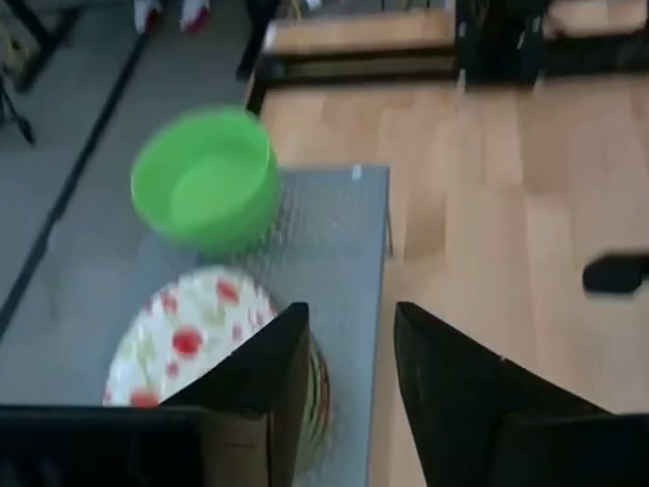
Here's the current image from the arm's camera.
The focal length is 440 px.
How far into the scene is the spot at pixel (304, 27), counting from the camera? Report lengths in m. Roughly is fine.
~0.81 meters
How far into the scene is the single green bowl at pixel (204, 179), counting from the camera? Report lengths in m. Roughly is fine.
~0.41 meters
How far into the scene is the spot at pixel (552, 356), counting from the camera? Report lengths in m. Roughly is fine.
~0.45 meters
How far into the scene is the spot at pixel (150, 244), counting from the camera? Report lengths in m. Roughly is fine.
~0.41 meters
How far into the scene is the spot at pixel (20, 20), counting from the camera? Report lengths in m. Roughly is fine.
~2.47 meters
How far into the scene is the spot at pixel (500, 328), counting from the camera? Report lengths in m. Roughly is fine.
~0.47 meters
